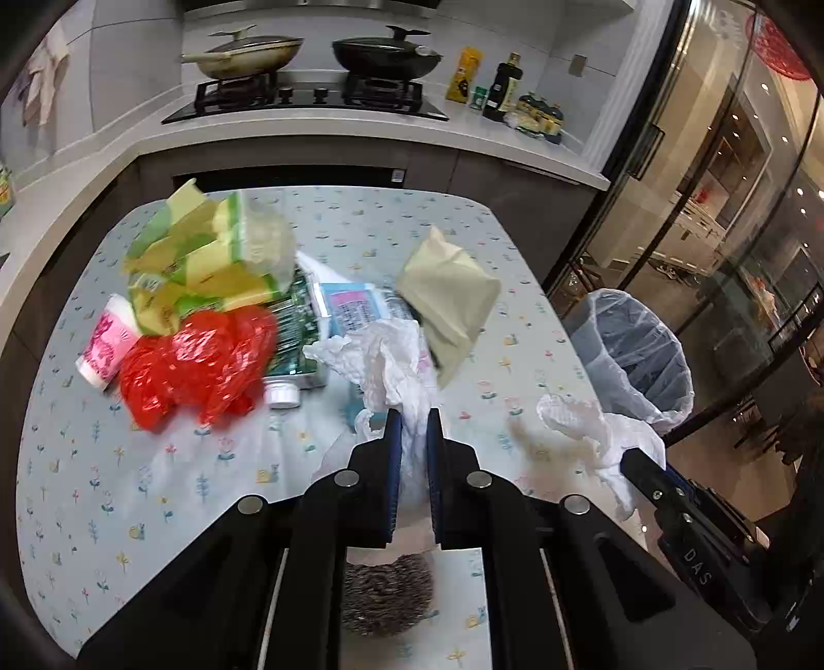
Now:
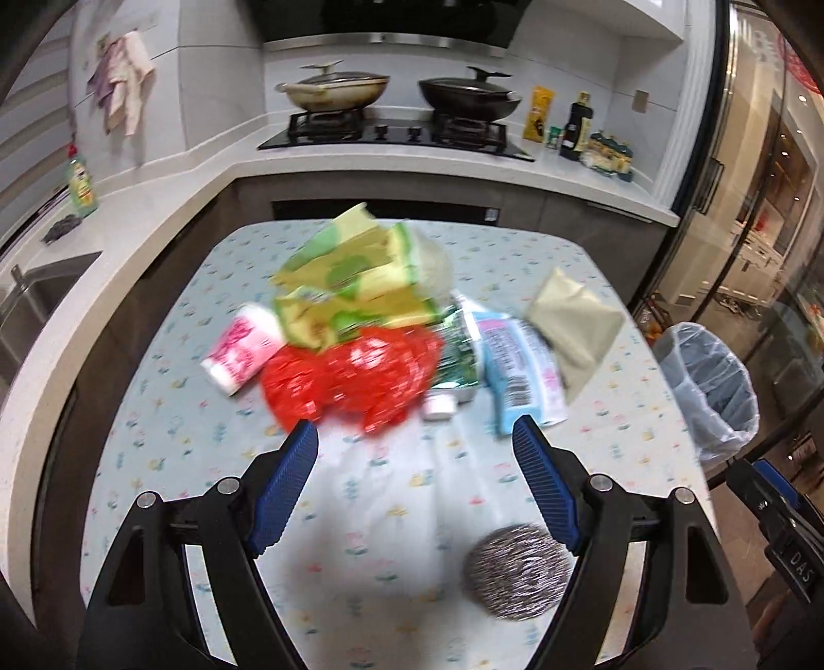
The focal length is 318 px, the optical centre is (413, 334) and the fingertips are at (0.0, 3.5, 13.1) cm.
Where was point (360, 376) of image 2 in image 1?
[181, 368]
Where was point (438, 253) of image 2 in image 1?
[274, 224]
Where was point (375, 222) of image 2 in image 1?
[206, 197]
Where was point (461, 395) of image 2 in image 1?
[300, 381]
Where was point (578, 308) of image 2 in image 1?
[449, 276]
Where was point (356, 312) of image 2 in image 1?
[197, 296]
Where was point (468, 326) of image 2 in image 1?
[314, 302]
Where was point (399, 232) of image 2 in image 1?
[228, 205]
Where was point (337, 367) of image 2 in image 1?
[167, 359]
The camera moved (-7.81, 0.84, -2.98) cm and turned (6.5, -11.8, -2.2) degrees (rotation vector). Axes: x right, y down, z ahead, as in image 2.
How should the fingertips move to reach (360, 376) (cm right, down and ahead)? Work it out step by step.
Same point in image 1: (181, 368)
Lens distortion: too large to triangulate
Depth by eye: about 22.1 cm
Right of the camera = (x - centre x) * depth / focal length = (360 - 413) * 22.1 / 318 = -3.7 cm
Down from the camera = (y - centre y) * depth / focal length = (376 - 334) * 22.1 / 318 = 2.9 cm
Offset = (right, down, depth) - fingertips = (-3.7, 2.9, 22.1) - (0.0, 3.5, 13.1) = (-3.7, -0.6, 9.0) cm
Would the fingertips close on that exact spot? no
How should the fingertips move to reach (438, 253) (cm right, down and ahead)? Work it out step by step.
Same point in image 1: (274, 224)
Lens distortion: too large to triangulate
Depth by eye: about 26.8 cm
Right of the camera: about 2.1 cm
Down from the camera: about -7.0 cm
Offset = (right, down, depth) - fingertips = (2.1, -7.0, 26.8) - (0.0, 3.5, 13.1) = (2.1, -10.5, 13.7) cm
Would the fingertips close on that exact spot? no
